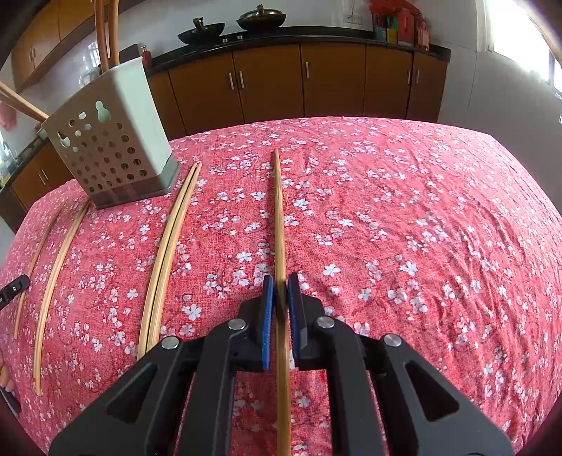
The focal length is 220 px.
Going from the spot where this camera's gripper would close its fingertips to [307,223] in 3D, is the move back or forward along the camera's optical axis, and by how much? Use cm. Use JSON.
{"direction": "forward", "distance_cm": 3.1}

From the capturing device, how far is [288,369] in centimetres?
9.6

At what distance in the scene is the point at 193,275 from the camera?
138 mm

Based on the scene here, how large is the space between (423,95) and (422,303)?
173.1cm

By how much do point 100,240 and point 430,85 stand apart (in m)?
1.887

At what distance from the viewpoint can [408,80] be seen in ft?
3.386

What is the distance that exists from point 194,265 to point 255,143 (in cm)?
16.9

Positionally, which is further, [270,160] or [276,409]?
[270,160]

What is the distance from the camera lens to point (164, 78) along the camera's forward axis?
879mm

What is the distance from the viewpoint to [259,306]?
0.293 ft

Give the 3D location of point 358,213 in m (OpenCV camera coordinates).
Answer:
(0.061, -0.011, 0.164)

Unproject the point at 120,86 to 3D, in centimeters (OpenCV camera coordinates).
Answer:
(-12.8, -11.3, 10.9)

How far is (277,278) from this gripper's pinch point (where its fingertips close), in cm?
0.7

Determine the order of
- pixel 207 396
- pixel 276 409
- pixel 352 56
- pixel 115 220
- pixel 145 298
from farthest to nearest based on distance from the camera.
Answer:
pixel 352 56, pixel 115 220, pixel 145 298, pixel 276 409, pixel 207 396

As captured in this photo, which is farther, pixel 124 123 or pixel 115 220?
pixel 115 220

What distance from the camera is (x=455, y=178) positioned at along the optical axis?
18.8 centimetres

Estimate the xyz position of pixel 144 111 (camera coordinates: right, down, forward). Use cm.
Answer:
(-12.6, -10.8, 15.0)

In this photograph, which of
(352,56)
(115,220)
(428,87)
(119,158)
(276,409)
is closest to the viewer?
(276,409)

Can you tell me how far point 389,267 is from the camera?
12.9cm

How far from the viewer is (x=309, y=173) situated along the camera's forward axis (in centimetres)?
20.1

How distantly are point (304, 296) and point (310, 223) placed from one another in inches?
2.95

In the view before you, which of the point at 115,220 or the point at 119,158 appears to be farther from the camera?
the point at 115,220

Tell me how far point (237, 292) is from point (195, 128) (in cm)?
133.9

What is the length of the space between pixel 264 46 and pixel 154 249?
1225 mm

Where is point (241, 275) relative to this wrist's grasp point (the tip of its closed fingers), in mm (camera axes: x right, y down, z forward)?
(-26, -6, 7)

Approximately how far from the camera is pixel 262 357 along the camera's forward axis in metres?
0.061

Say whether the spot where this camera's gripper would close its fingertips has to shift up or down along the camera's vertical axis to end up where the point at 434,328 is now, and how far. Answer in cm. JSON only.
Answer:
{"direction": "down", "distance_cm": 2.4}
